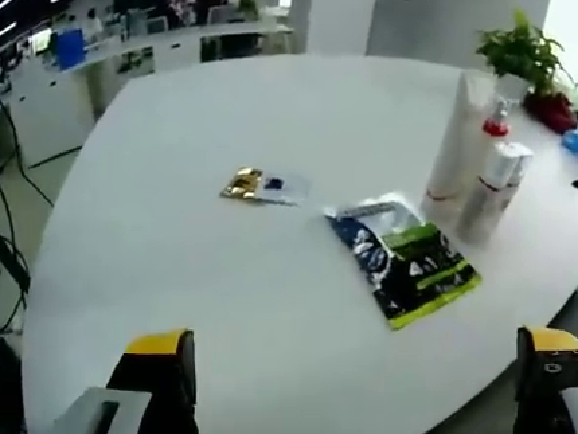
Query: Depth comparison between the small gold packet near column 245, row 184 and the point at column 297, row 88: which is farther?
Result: the point at column 297, row 88
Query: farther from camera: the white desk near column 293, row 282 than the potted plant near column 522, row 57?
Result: nope
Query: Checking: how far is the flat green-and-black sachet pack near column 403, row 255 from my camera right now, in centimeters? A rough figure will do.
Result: 27 cm
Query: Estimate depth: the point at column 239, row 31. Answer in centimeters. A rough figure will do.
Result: 205 cm
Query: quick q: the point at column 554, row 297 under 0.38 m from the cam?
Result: yep
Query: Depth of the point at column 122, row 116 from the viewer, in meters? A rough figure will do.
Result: 0.59 m
